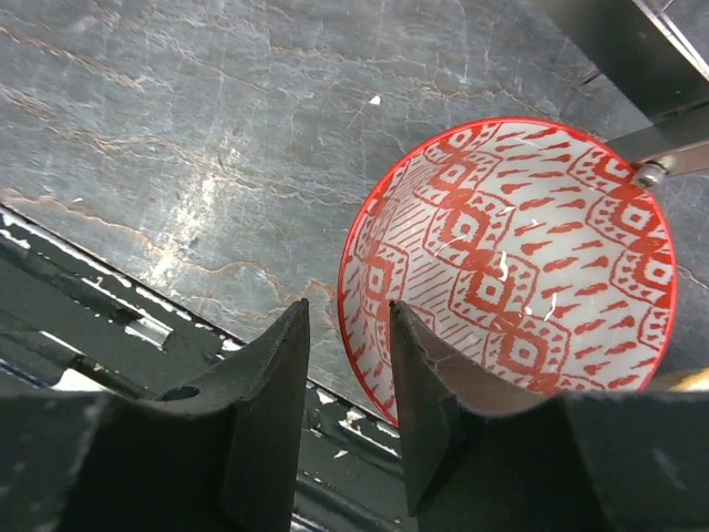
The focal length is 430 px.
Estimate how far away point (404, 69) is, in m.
0.19
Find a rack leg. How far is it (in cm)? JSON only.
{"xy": [665, 166], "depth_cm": 13.5}
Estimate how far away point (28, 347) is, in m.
0.19
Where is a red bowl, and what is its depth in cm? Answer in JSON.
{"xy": [521, 267], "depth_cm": 18.9}
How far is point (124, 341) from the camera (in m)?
0.19
